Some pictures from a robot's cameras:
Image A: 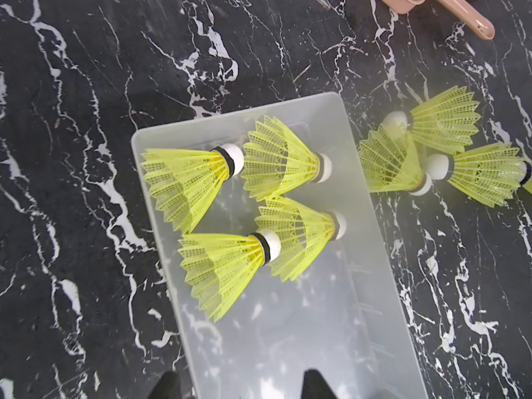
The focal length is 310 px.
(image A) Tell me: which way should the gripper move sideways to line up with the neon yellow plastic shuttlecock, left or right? left
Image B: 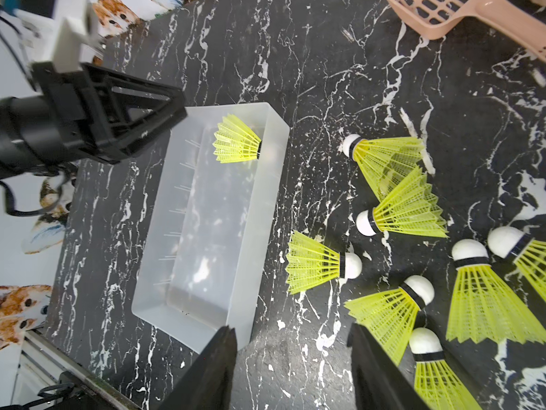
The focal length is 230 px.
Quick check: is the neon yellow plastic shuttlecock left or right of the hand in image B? right
